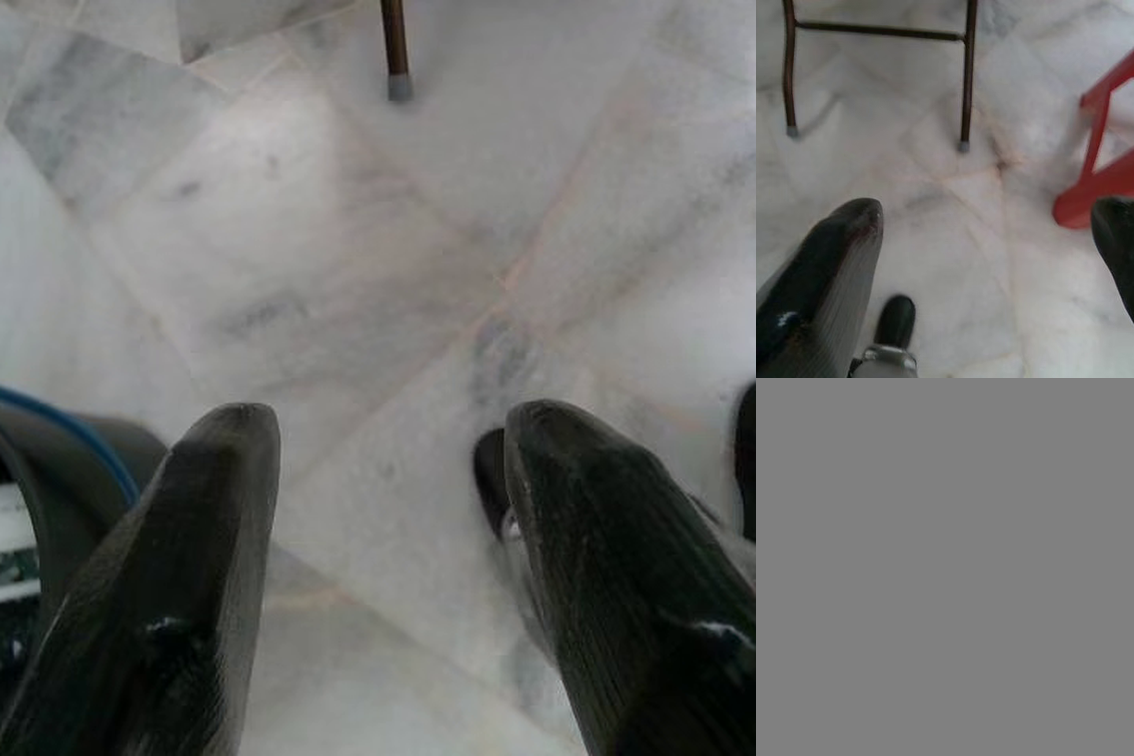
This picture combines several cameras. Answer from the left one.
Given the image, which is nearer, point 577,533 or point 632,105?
point 577,533

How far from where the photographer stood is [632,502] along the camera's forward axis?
0.07 metres

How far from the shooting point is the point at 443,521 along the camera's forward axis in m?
0.64

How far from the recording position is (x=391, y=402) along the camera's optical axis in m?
0.66

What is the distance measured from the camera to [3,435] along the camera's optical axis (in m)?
0.42

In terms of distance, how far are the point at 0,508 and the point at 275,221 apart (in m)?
0.39

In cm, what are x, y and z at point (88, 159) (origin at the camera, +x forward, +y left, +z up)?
(73.4, 33.9, 25.6)

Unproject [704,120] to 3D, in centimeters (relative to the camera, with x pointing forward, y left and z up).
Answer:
(62.5, -31.3, 24.7)

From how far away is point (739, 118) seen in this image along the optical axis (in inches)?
24.45

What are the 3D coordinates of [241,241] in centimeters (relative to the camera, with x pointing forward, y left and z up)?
(69.4, 14.9, 14.8)

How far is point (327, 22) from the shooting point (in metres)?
0.69

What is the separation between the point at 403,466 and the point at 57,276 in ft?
1.51

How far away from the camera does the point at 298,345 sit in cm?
67.5

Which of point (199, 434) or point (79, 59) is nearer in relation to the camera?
point (199, 434)

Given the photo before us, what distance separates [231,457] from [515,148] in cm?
63.9

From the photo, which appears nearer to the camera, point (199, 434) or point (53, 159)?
point (199, 434)

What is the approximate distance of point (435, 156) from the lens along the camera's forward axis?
2.168ft

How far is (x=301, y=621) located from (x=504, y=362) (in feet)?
1.10

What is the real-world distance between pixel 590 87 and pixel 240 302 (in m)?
0.42

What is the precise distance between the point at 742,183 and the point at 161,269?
597 millimetres

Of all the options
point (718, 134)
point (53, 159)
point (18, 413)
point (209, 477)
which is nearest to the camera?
point (209, 477)

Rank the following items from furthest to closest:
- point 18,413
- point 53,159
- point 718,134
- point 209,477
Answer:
1. point 53,159
2. point 718,134
3. point 18,413
4. point 209,477

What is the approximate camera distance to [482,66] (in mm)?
658
